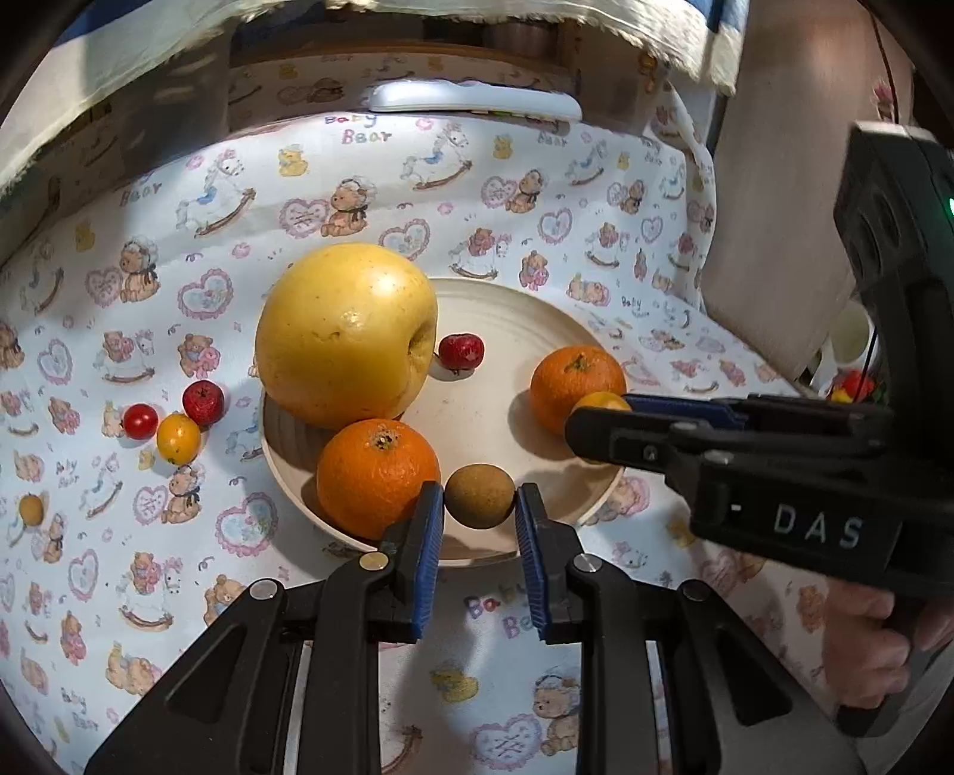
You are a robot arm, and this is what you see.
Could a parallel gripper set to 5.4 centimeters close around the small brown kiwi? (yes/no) yes
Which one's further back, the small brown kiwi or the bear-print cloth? the bear-print cloth
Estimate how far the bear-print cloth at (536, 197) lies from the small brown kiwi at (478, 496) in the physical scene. Around 23.2 centimeters, point to point.
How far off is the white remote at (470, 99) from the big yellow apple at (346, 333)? Straight line: 16.5 centimeters.
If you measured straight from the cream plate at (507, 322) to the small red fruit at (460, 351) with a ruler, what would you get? Best guess: 5.9 centimeters.
